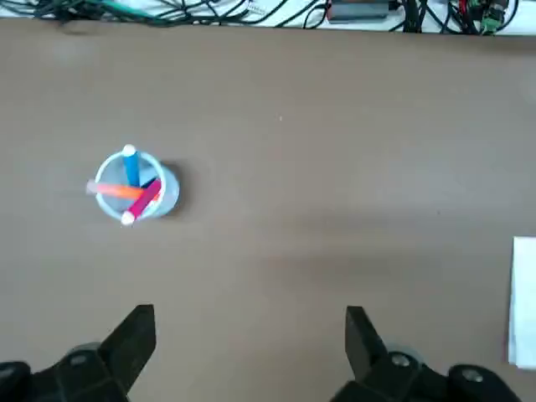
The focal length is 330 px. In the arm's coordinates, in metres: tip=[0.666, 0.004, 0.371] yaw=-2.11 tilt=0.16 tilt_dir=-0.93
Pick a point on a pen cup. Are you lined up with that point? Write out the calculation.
Pen cup: pixel (112, 173)
Going straight down, the gripper lands at: (254, 242)
Gap right in the image ≈ -0.191 m
Gap up in the image ≈ 0.100 m
Image right, in the arm's axes = (cos(yaw), sin(yaw)) = (cos(-2.11), sin(-2.11)) = (-0.513, -0.858)
Image up, in the arm's axes = (-sin(yaw), cos(yaw)) = (0.858, -0.513)
Move = gap right × image right + gap up × image up = -0.191 × (-0.513, -0.858) + 0.100 × (0.858, -0.513) = (0.184, 0.113) m
Target = tip + move = (0.666, 0.004) + (0.184, 0.113) = (0.850, 0.117) m
Distance to move = √(0.184² + 0.113²) = 0.216 m
Lined up (within 0.02 m)? 0.216 ≥ 0.02, so no
